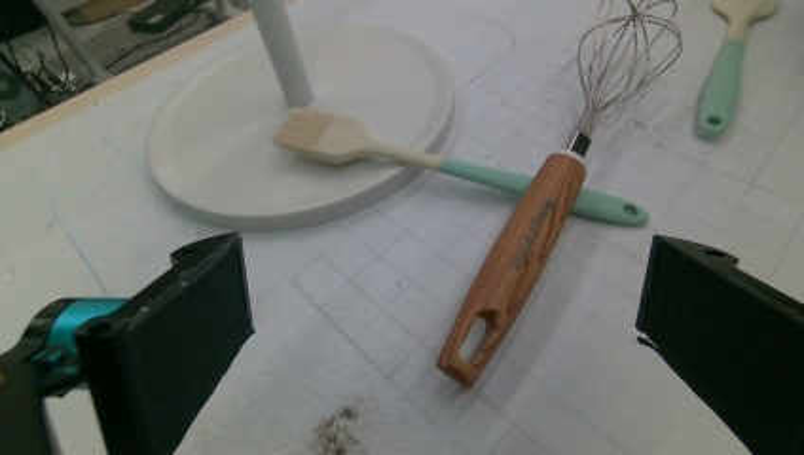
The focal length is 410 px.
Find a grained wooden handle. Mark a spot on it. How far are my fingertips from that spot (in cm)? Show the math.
Where the fingertips would meet: pixel (437, 253), depth ≈ 11.4 cm
Grained wooden handle: pixel (507, 279), depth ≈ 16.7 cm
Ahead = object depth - fingertip depth = 16.7 - 11.4 = 5.3 cm
Right of the fingertips ≈ 3.3 cm
Down from the fingertips ≈ 1.4 cm
Distance = sqrt(ahead^2 + right^2 + down^2) = sqrt(5.3^2 + 3.3^2 + 1.4^2) = 6.4 cm
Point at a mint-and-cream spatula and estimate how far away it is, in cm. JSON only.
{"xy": [732, 48], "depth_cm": 27.8}
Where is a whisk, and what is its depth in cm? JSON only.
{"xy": [628, 48], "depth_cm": 29.7}
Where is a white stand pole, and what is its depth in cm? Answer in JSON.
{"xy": [294, 82], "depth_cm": 26.3}
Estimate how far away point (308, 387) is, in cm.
17.4
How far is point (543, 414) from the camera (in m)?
0.158
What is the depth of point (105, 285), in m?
0.218
